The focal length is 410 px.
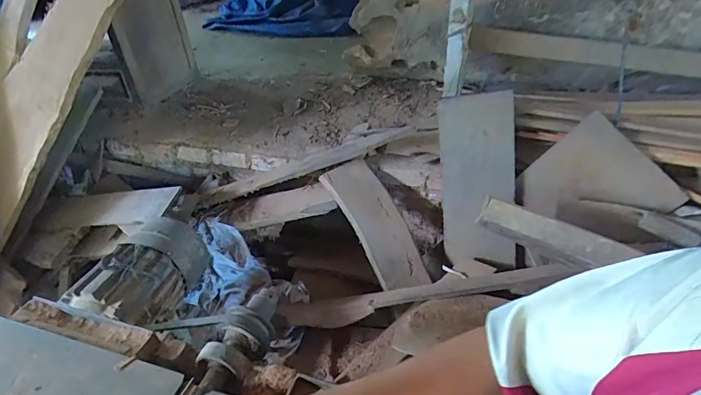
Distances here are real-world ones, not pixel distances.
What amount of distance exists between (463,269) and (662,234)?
532 mm

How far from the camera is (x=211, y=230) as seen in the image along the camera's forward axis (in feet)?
4.909

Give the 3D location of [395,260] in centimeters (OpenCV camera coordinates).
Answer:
(14.7, 20.6, 135.9)

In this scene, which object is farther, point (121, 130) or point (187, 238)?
point (121, 130)

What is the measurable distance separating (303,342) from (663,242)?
1.063 m

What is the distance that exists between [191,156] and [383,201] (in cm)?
85.0

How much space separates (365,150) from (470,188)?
14.46 inches

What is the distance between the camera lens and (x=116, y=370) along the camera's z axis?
65.1 centimetres

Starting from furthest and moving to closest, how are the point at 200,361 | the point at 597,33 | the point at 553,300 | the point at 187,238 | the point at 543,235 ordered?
the point at 597,33 > the point at 187,238 > the point at 543,235 > the point at 200,361 > the point at 553,300

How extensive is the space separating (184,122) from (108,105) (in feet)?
1.297

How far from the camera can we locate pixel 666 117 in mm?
1235

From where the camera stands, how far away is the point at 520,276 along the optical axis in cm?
115.9

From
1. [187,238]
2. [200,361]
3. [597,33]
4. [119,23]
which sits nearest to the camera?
[200,361]

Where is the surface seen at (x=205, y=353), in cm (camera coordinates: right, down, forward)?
(-23.5, 25.2, 66.9)

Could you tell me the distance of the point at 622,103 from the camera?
1286 millimetres

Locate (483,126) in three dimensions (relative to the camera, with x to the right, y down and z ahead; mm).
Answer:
(408, -219, 1270)

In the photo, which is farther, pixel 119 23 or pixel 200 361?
pixel 119 23

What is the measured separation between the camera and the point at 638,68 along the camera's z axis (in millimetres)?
1546

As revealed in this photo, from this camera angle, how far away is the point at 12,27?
1.482 metres

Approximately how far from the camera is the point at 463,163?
1.342 metres

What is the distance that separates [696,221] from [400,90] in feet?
4.140

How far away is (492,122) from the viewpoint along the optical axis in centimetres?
127.4

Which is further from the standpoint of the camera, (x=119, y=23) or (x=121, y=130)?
(x=121, y=130)
